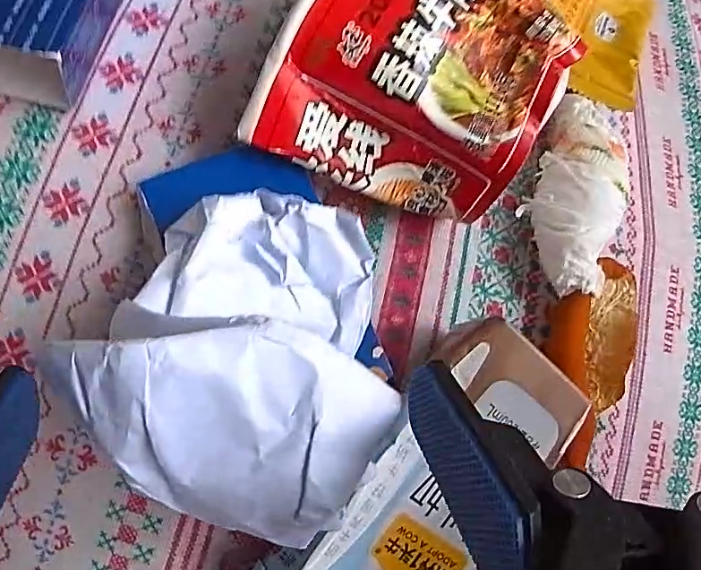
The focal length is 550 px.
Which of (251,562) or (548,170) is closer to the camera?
(251,562)

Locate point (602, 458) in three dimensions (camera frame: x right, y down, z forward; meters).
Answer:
(0.109, 0.073, 0.207)

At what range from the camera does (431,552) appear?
15.3cm

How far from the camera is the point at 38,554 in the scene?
0.148m

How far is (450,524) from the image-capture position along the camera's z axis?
157 mm

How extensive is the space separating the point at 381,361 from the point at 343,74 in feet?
0.298

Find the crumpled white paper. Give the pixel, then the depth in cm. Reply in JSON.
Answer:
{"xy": [235, 405], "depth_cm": 9.8}

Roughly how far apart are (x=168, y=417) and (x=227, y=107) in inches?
5.38

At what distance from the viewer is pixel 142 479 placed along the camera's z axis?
0.339ft

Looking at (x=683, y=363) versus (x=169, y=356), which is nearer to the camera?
(x=169, y=356)

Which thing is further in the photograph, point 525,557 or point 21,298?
point 21,298

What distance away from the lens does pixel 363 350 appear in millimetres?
173

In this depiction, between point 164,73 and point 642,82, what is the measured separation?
0.822ft

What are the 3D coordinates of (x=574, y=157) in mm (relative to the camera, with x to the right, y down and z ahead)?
(91, -47, 204)

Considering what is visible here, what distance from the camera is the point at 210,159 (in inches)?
6.92

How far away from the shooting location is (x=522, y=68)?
0.537 ft

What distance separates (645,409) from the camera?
219 mm

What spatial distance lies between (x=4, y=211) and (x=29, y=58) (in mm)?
58

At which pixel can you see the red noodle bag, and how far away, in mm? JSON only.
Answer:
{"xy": [414, 56], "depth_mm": 159}
